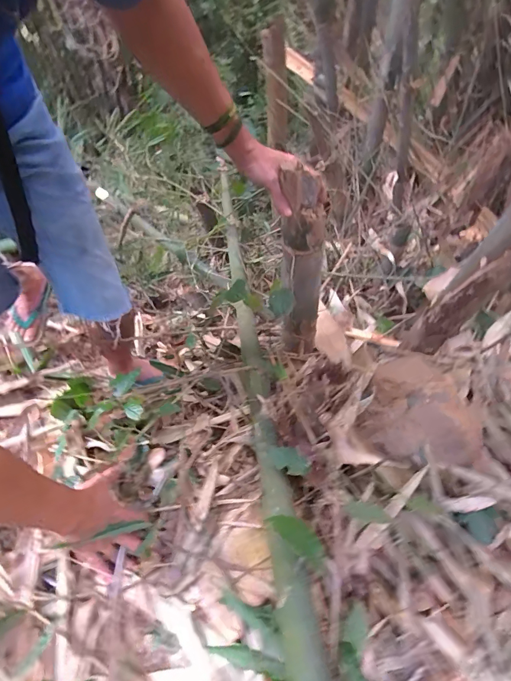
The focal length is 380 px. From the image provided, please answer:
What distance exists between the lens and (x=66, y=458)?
2.500ft

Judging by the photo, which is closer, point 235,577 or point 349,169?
point 235,577

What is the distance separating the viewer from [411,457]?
76.8 centimetres

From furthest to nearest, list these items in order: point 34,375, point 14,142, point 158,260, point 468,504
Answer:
point 158,260
point 34,375
point 468,504
point 14,142

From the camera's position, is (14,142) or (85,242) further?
(85,242)

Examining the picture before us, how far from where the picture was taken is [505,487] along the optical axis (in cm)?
76.0

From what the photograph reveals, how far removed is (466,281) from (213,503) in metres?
0.569

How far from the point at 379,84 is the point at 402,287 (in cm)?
74.3

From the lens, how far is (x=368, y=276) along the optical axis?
4.424 feet

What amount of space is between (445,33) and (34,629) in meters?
2.631

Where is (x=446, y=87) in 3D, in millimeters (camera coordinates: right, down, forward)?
(954, -1265, 1889)

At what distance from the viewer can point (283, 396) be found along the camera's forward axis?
0.793 meters

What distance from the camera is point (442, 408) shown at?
2.655 ft

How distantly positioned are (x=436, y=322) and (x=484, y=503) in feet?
1.172

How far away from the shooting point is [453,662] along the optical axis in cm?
52.7

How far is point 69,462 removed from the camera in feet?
2.509

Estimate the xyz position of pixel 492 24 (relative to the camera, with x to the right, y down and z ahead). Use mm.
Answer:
(935, -1247, 1489)

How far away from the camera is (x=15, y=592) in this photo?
20.95 inches

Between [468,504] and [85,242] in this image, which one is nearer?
[85,242]

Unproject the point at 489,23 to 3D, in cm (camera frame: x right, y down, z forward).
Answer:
(93.5, -126.6, 150.9)

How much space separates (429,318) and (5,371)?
45.17 inches

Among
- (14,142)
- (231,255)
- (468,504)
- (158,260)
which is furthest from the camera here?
(158,260)

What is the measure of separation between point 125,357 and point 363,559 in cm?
74.4
